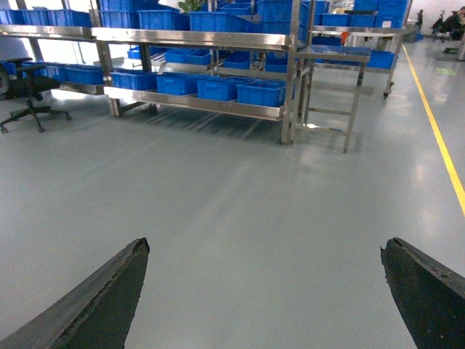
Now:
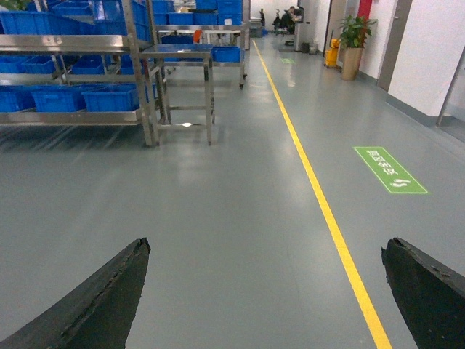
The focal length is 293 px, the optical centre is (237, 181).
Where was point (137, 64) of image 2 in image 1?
[291, 63]
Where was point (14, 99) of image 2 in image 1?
[183, 84]
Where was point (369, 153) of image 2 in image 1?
out of view
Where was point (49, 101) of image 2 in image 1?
[208, 89]
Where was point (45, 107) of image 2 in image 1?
[204, 94]
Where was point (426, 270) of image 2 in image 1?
on the gripper
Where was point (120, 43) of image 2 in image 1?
[282, 42]
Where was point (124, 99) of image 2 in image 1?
[272, 95]
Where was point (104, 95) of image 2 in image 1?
[255, 89]
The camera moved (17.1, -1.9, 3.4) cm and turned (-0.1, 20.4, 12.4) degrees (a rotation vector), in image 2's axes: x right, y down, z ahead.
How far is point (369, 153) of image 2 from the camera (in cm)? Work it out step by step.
Same point in image 1: out of view, so can't triangulate
Depth ≈ 250.8 cm
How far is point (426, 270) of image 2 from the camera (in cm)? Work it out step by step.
Same point in image 1: it moves with the camera, so can't triangulate
Depth ≈ 8.3 cm
